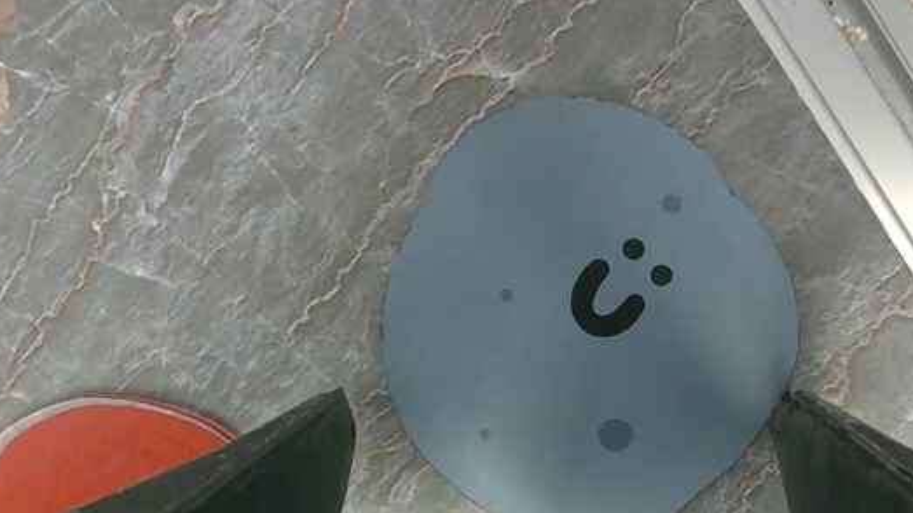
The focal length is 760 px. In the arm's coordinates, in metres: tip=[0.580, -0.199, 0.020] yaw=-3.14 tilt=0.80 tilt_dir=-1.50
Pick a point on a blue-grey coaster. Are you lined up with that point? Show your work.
Blue-grey coaster: pixel (590, 314)
Spot straight below the gripper: (563, 400)
Offset right in the image ≈ 0.006 m
Offset up in the image ≈ 0.018 m
Image right, in the arm's axes = (cos(yaw), sin(yaw)) = (cos(-3.14), sin(-3.14)) = (-1.000, -0.002)
Image up, in the arm's axes = (-sin(yaw), cos(yaw)) = (0.002, -1.000)
Move = offset right × image right + offset up × image up = 0.006 × (-1.000, -0.002) + 0.018 × (0.002, -1.000) = (-0.006, -0.018) m
Target = tip + move = (0.580, -0.199) + (-0.006, -0.018) = (0.574, -0.217) m
Length of the move = √((-0.006)² + (-0.018)²) = 0.019 m
Lined up (within 0.02 m)? 0.019 < 0.02, so yes
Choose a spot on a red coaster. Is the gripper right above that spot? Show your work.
Red coaster: pixel (91, 445)
Spot straight below the gripper: (563, 400)
Offset right in the image ≈ -0.104 m
Offset up in the image ≈ -0.012 m
Image right, in the arm's axes = (cos(yaw), sin(yaw)) = (cos(-3.14), sin(-3.14)) = (-1.000, -0.002)
Image up, in the arm's axes = (-sin(yaw), cos(yaw)) = (0.002, -1.000)
Move = offset right × image right + offset up × image up = -0.104 × (-1.000, -0.002) + (-0.012) × (0.002, -1.000) = (0.104, 0.012) m
Target = tip + move = (0.580, -0.199) + (0.104, 0.012) = (0.684, -0.187) m
Length of the move = √(0.104² + 0.012²) = 0.105 m
Lined up (within 0.02 m)? 0.105 ≥ 0.02, so no
